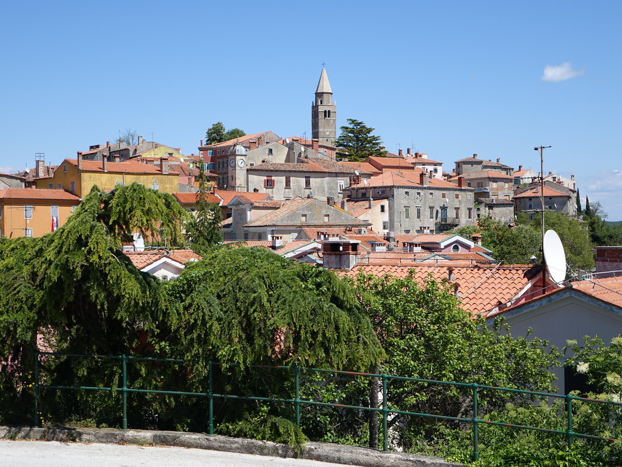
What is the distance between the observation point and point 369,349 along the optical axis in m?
8.41

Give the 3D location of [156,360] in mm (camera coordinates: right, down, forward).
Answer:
(-1763, 1449, 8258)

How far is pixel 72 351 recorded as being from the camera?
8.73 metres

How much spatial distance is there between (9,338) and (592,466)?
6.41m

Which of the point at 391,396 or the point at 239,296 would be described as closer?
the point at 239,296

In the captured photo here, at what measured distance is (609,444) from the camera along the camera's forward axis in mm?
6828

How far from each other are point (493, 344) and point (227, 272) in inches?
201

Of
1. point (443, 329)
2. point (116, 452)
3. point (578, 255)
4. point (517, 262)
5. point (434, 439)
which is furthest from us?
point (578, 255)

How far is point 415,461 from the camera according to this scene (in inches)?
288

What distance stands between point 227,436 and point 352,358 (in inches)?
65.9

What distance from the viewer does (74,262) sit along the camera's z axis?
776 cm

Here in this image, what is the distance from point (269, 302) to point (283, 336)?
475 millimetres

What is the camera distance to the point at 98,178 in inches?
3071

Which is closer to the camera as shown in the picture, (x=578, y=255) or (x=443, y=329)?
(x=443, y=329)

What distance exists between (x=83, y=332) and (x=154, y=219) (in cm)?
185

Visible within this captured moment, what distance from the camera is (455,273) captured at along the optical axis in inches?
741

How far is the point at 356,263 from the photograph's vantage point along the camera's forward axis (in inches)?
834

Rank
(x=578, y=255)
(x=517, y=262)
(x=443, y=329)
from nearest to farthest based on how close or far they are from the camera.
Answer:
(x=443, y=329)
(x=517, y=262)
(x=578, y=255)

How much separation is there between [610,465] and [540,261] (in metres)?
12.7

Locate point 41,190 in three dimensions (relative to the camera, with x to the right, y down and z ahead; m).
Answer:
(-28.29, -4.54, 75.75)

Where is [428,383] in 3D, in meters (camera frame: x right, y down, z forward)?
(1.76, 2.25, 10.81)

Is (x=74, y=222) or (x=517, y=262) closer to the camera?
(x=74, y=222)

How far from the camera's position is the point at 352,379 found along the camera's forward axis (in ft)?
31.0
